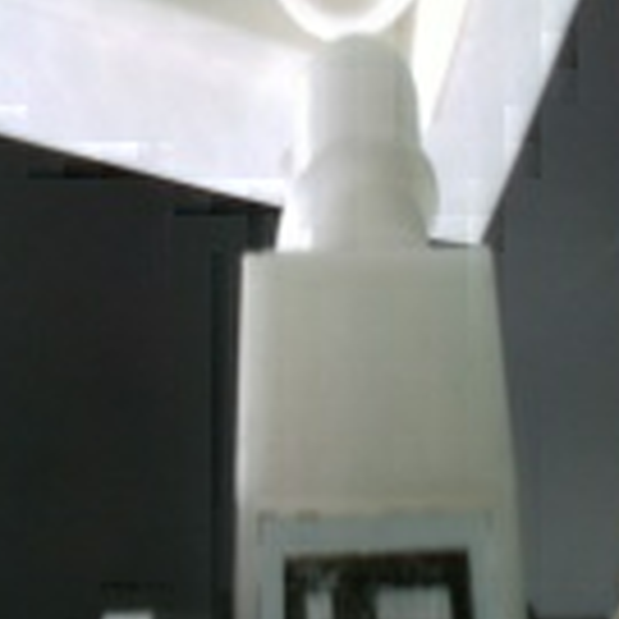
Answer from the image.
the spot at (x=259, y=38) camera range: 141 mm
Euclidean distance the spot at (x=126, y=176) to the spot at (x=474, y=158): 93 mm
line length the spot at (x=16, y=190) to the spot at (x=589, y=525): 222 mm
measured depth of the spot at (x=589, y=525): 289 mm
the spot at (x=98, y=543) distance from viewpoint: 280 mm
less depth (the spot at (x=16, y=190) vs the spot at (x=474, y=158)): The spot at (x=474, y=158)
